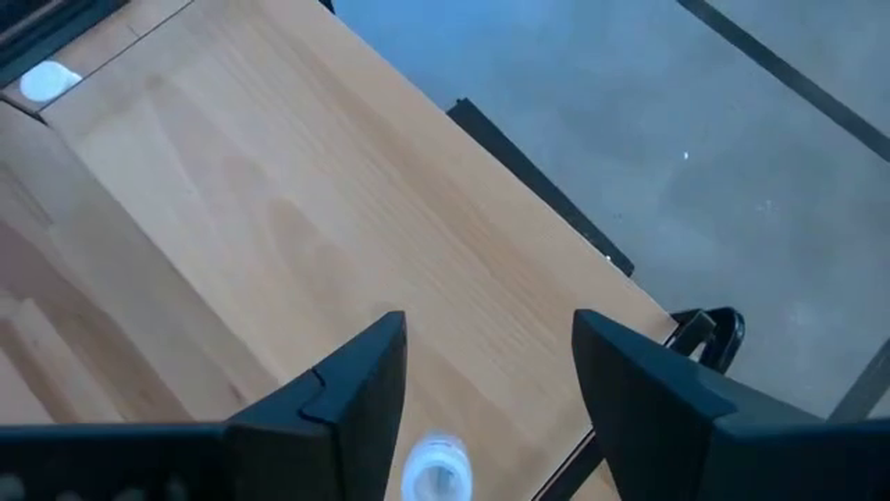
Operator: From the camera's view, is the claim 'the white cap @ (47, 78) is not left of the small white bottle @ (437, 473)' mistaken?
Robot: Yes
Operator: If the photo is rotated 180 degrees, on which side of the small white bottle @ (437, 473) does the white cap @ (47, 78) appear, right or left?
Robot: Right
Operator: Scanning this photo from top to bottom, which of the white cap @ (47, 78) or the small white bottle @ (437, 473) do you reach last?
Robot: The small white bottle
